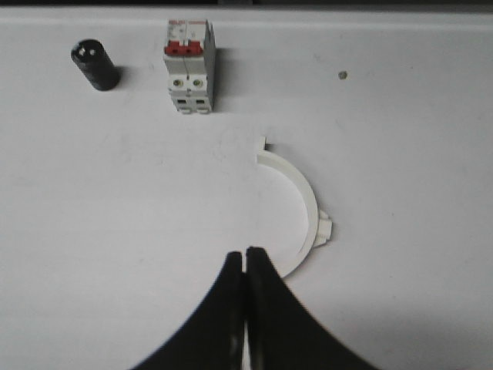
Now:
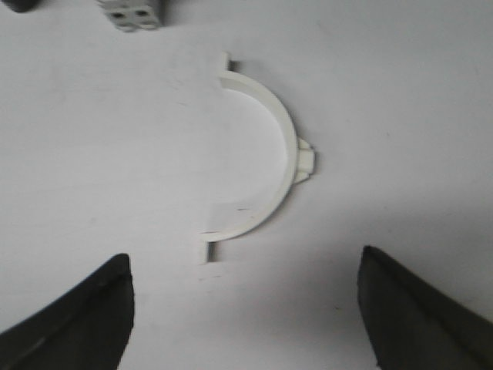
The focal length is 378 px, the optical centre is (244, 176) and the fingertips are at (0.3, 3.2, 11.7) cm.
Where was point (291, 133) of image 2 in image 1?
[313, 205]
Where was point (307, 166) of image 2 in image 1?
[325, 233]
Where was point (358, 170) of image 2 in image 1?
[368, 241]
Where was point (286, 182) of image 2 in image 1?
[307, 245]
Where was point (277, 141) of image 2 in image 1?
[300, 210]
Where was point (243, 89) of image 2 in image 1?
[275, 166]
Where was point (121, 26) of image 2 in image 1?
[181, 109]
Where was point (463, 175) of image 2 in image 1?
[457, 255]
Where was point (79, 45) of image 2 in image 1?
[146, 120]
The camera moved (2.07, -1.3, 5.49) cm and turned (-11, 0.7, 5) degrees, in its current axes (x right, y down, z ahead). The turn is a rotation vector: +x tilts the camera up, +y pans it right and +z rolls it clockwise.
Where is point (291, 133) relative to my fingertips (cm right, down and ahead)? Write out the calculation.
Match in image 1: (313, 205)
Lens distortion: small
Without the rotation = (313, 205) rotated by (11, -0.7, -5) degrees = (308, 126)
Parallax in x = 308 − 291 = 17 px
Pixels from centre = 308 − 244 = 64 px
Depth = (focal length × move right − pixels from centre × move ahead) / parallax = (378 × 2.07 − 64 × 5.49) / 17 = (782.46 − 351.36) / 17 = 431.1 / 17 = 25.4 cm
Right of the camera = (x − centre x) × depth / focal length = (291 − 244) × 25.4 / 378 = 3.2 cm
Down from the camera = (y − centre y) × depth / focal length = (133 − 176) × 25.4 / 378 = -2.9 cm
Offset = (right, down, depth) − fingertips = (3.2, -2.9, 25.4) − (0.3, 3.2, 11.7) = (2.9, -6.1, 13.7) cm
Between the fingers? no
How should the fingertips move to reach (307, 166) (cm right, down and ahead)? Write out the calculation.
Match in image 1: (325, 233)
Lens distortion: small
Without the rotation = (325, 233) rotated by (11, -0.7, -5) degrees = (321, 153)
Parallax in x = 321 − 307 = 14 px
Pixels from centre = 321 − 244 = 77 px
Depth = (focal length × move right − pixels from centre × move ahead) / parallax = (378 × 2.07 − 77 × 5.49) / 14 = (782.46 − 422.73) / 14 = 359.73 / 14 = 25.7 cm
Right of the camera = (x − centre x) × depth / focal length = (307 − 244) × 25.7 / 378 = 4.3 cm
Down from the camera = (y − centre y) × depth / focal length = (166 − 176) × 25.7 / 378 = -0.7 cm
Offset = (right, down, depth) − fingertips = (4.3, -0.7, 25.7) − (0.3, 3.2, 11.7) = (4.0, -3.9, 14.0) cm
Between the fingers? no
